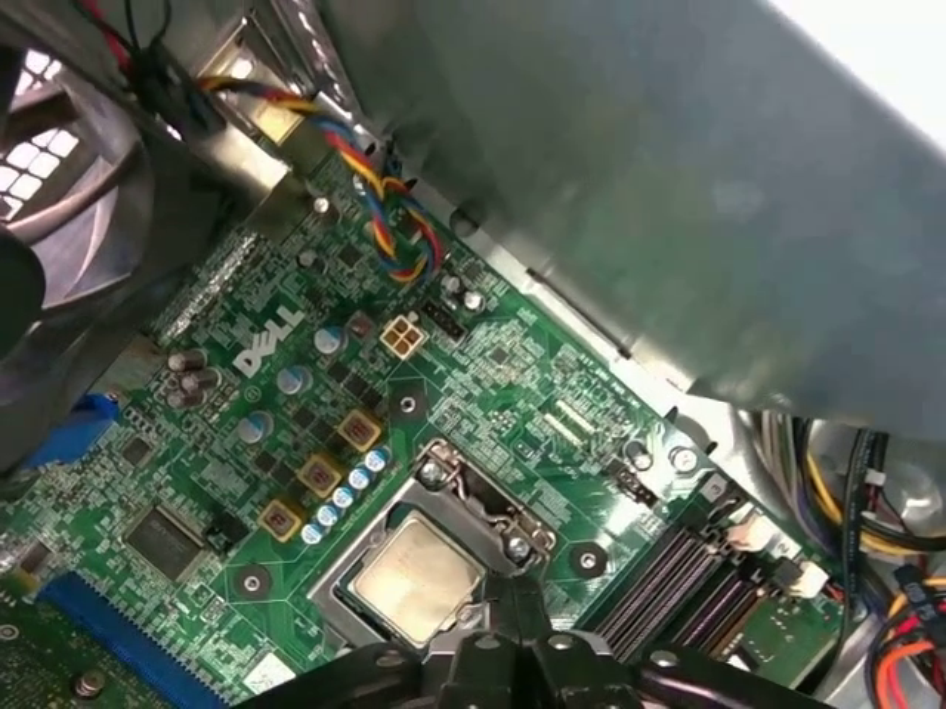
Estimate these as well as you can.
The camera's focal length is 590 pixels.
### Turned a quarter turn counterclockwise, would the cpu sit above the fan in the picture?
Yes.

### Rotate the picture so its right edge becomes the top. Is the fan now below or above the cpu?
Below.

